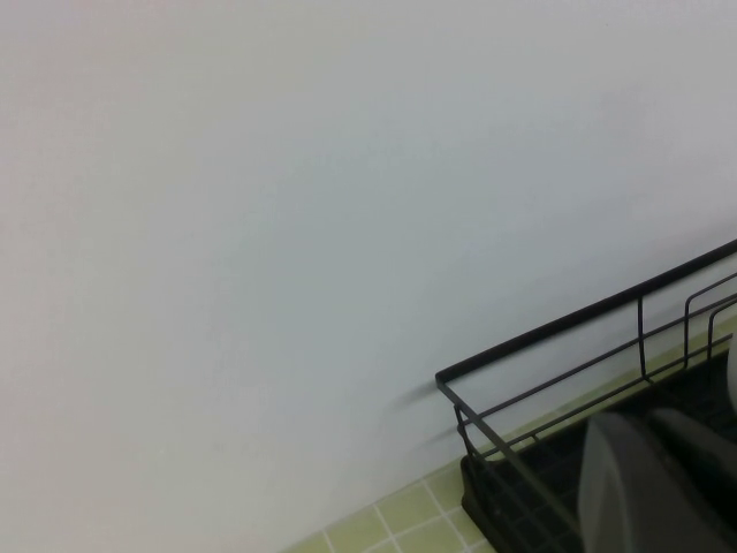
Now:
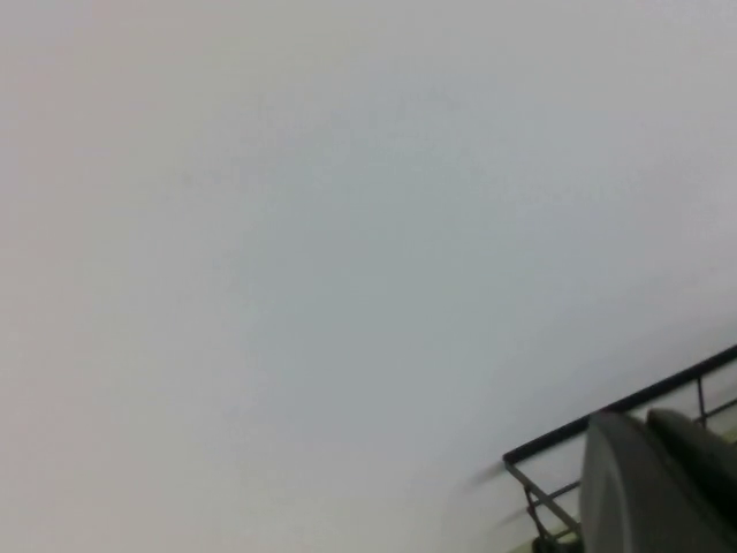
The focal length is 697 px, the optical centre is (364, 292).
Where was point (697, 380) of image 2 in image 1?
[638, 301]
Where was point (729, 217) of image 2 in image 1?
[685, 129]
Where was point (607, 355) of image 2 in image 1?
[548, 272]
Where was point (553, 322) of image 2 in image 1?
[494, 235]
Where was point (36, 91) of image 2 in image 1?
out of view
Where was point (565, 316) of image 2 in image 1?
[507, 229]
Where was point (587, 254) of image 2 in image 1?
[534, 162]
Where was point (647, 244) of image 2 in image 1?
[598, 155]
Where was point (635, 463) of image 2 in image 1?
on the gripper
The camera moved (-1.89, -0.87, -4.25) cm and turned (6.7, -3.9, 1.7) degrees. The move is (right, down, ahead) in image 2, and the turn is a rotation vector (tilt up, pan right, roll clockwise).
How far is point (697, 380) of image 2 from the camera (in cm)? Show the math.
Match in image 1: (638, 301)
Lens distortion: small
Without the rotation = (638, 301) rotated by (-6.7, 3.9, -1.7) degrees = (698, 375)
Shift in y = 375 - 380 = -5 px, too small to triangulate
Depth: about 64.9 cm
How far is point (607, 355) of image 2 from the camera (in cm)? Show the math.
Match in image 1: (548, 272)
Lens distortion: small
Without the rotation = (548, 272) rotated by (-6.7, 3.9, -1.7) degrees = (601, 348)
Shift in y = 348 - 355 = -7 px, too small to triangulate
Depth: about 59.7 cm
